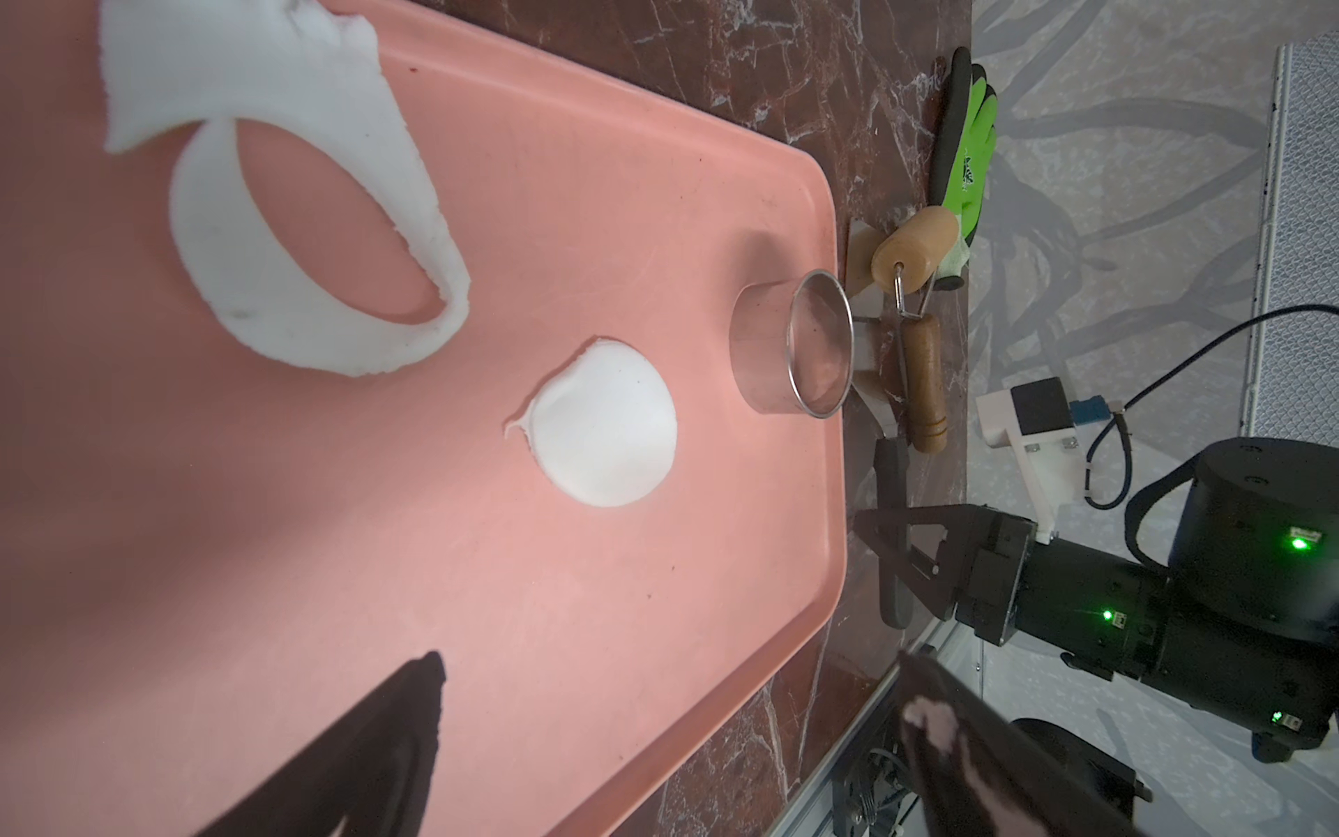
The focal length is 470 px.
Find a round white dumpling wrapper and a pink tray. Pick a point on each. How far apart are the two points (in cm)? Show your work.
Round white dumpling wrapper: pixel (597, 423), depth ≈ 18.2 cm
Pink tray: pixel (267, 527), depth ≈ 11.8 cm
Gap across the image ≈ 7.8 cm
Depth gap = 18.2 - 11.8 = 6.4 cm
Straight-line distance = √(gap across the image² + depth gap²) = √(7.8² + 6.4²) = 10.1 cm
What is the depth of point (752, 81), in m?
0.249
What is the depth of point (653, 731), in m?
0.216
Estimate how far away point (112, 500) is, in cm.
10.0
